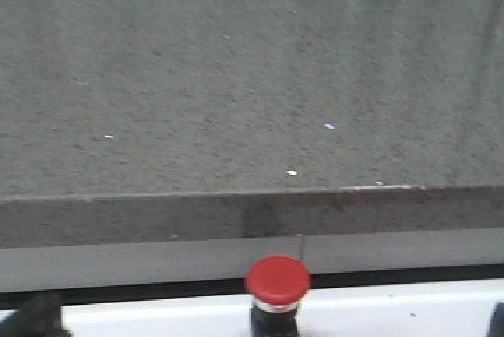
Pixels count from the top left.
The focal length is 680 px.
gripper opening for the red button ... 3.8 cm.
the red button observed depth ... 40.9 cm.
